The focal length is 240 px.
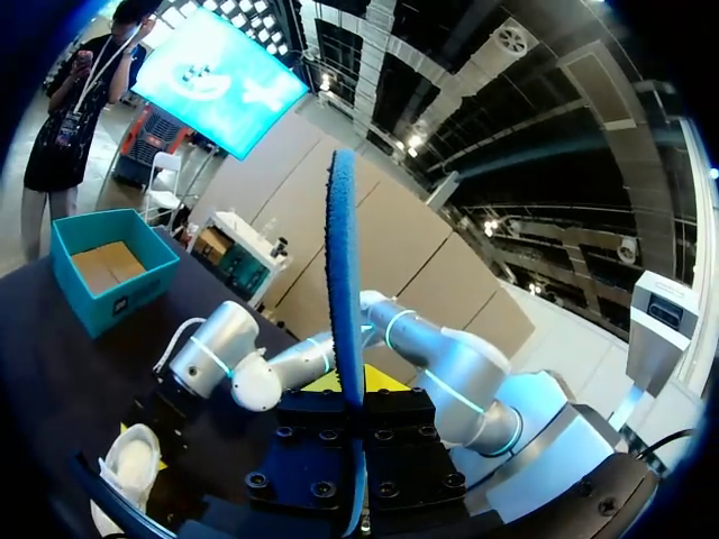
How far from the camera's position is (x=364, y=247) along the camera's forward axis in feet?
6.976

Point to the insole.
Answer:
(343, 304)

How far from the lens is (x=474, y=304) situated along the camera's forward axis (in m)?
2.156

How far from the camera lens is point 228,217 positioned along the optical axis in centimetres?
177.7

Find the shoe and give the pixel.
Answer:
[129,465]

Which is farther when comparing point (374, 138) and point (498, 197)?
point (374, 138)

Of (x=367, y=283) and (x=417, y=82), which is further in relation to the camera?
(x=417, y=82)

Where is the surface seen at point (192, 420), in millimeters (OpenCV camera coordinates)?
(-379, 335, 370)

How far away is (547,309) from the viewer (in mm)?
2380

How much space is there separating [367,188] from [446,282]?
113.8 centimetres

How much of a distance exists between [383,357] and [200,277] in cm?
194.8

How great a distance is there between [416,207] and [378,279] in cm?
73.9

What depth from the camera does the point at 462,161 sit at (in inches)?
230.26

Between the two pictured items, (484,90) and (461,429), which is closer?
(461,429)

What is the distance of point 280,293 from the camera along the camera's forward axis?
2258 millimetres

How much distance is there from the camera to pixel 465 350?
0.304 meters

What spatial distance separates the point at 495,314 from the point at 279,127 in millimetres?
3045

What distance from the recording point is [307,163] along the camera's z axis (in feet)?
7.082

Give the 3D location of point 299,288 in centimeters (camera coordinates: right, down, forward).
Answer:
(-56.0, 12.4, 224.5)
